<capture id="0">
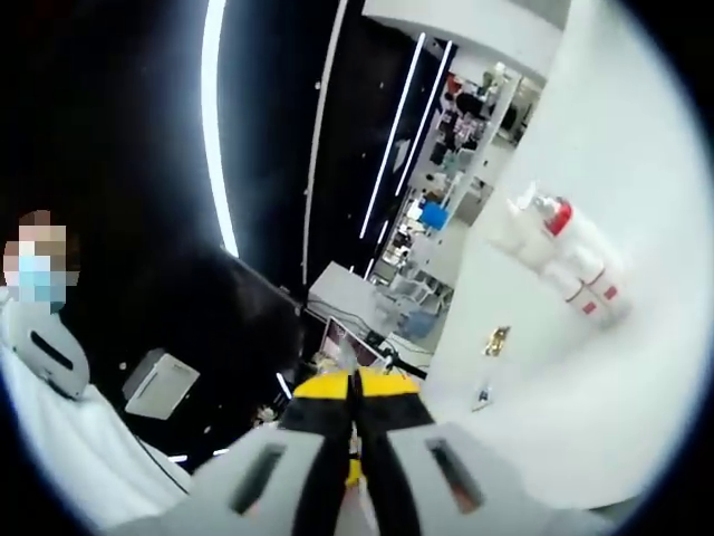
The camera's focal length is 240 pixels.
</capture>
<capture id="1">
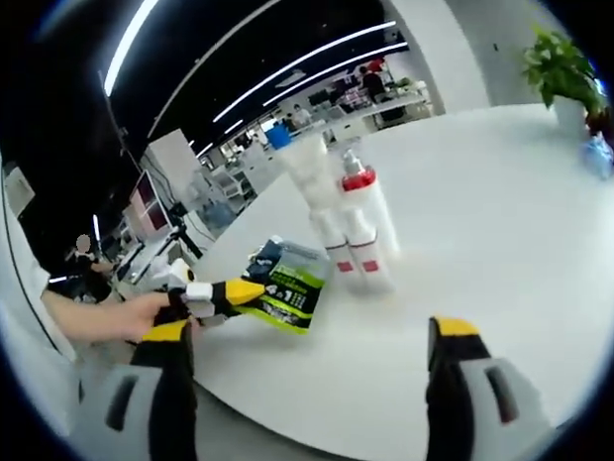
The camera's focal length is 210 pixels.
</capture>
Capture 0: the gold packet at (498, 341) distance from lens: 0.38 m
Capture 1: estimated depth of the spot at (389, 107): 1.98 m
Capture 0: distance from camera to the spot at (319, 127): 2.54 m
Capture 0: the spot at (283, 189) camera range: 2.83 m
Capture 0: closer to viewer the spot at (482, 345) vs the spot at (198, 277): the spot at (482, 345)
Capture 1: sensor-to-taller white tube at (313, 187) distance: 0.24 m
